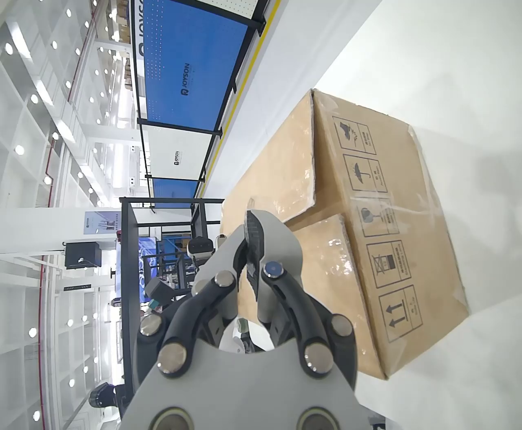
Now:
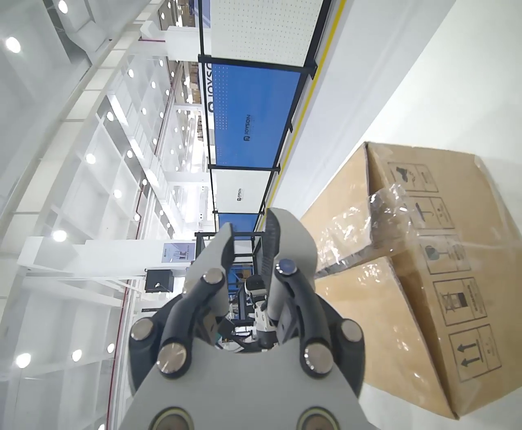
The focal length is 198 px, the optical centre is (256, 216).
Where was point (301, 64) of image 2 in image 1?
[249, 15]
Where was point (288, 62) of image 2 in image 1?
[235, 10]
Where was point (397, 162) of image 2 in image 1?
[341, 117]
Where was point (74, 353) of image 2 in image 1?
out of view
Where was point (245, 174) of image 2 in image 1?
[184, 136]
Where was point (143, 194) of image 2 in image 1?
[54, 151]
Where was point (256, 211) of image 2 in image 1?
[196, 177]
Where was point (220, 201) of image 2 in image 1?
[153, 164]
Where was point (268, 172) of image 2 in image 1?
[209, 136]
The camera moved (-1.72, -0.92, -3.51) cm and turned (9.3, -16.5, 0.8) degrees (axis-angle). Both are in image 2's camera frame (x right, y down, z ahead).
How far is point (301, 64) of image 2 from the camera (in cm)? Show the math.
In image 1: (249, 15)
Lens distortion: too large to triangulate
Depth by eye ~ 193.7 cm
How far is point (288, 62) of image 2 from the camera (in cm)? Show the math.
In image 1: (235, 10)
Lens distortion: too large to triangulate
Depth by eye ~ 191.0 cm
